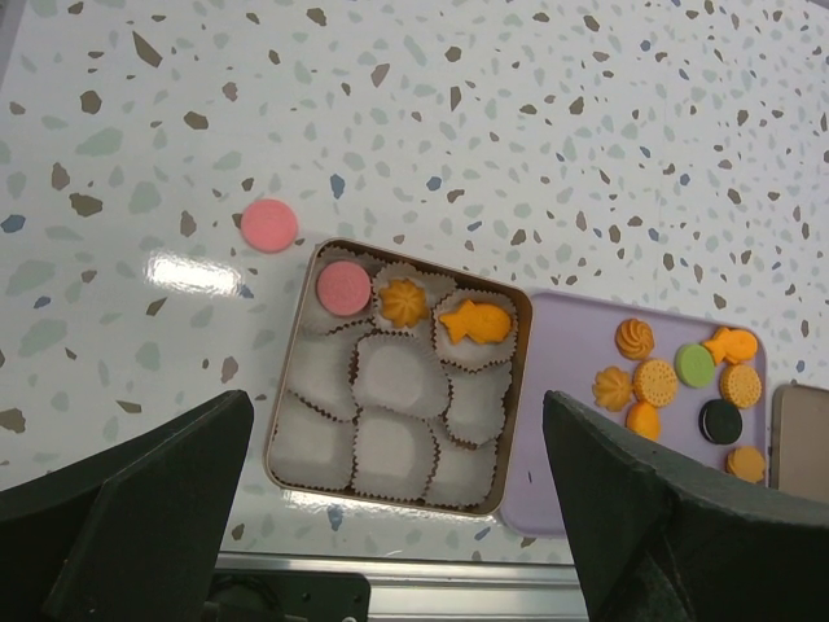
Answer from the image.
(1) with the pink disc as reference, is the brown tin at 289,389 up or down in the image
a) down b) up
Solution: a) down
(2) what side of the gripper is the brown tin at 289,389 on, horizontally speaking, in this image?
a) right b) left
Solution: b) left
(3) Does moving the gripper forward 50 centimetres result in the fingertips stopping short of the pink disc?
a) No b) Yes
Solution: a) No
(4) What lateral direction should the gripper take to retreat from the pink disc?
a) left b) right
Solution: b) right
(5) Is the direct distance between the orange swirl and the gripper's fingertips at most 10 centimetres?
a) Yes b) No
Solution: b) No
